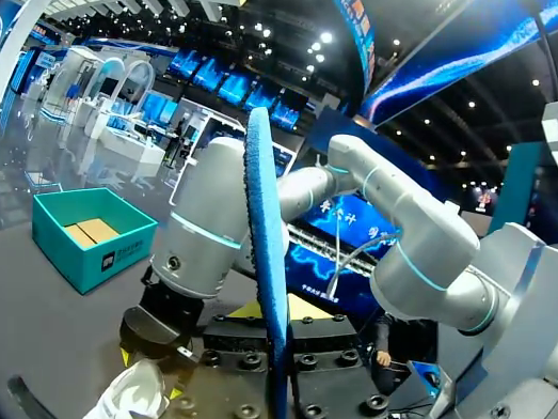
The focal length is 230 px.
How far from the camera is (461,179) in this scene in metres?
5.225

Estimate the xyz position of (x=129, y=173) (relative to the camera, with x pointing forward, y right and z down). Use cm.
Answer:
(388.0, -308.1, -74.1)

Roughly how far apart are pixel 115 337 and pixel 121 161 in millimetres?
5216

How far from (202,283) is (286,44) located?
614.8cm

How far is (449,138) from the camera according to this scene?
14.663ft

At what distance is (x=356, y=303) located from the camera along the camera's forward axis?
237.0 cm

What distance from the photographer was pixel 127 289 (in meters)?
0.520

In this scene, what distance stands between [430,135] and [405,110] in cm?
102.4

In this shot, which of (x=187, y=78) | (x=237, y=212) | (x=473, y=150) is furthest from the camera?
(x=187, y=78)

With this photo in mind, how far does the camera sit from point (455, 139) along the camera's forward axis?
4.350m

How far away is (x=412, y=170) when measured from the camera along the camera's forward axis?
7.123 ft

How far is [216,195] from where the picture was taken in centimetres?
23.2

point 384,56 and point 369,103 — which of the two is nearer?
point 384,56

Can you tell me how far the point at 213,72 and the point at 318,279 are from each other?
21.758ft

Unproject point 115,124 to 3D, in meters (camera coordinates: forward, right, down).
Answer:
(4.369, -4.203, -2.169)

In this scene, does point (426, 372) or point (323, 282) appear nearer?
point (426, 372)

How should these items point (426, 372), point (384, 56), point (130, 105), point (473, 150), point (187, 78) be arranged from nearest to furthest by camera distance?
point (426, 372)
point (384, 56)
point (473, 150)
point (130, 105)
point (187, 78)

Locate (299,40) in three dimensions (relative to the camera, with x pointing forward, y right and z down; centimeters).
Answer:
(429.7, 42.6, -406.1)

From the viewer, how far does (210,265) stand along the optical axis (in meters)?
0.236

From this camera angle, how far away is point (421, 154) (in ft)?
19.099

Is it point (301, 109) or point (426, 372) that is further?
point (301, 109)

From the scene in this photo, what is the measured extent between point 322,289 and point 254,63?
257.41 inches

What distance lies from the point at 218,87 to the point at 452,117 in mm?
6522
